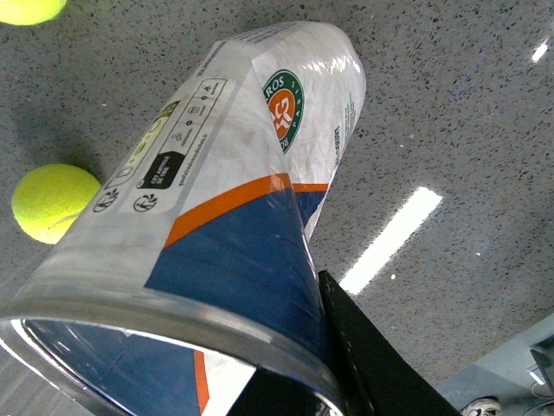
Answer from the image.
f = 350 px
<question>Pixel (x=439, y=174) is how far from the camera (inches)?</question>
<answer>Approximately 10.1 inches</answer>
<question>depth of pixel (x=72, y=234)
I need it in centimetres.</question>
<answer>Approximately 7.3 centimetres</answer>
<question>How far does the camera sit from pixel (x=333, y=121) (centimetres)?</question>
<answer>Approximately 16.4 centimetres</answer>
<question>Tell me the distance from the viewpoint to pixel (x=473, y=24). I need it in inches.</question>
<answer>Approximately 8.0 inches</answer>
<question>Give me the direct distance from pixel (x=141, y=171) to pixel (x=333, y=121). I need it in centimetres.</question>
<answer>Approximately 10.8 centimetres</answer>
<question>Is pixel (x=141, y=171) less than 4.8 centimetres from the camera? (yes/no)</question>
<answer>No</answer>
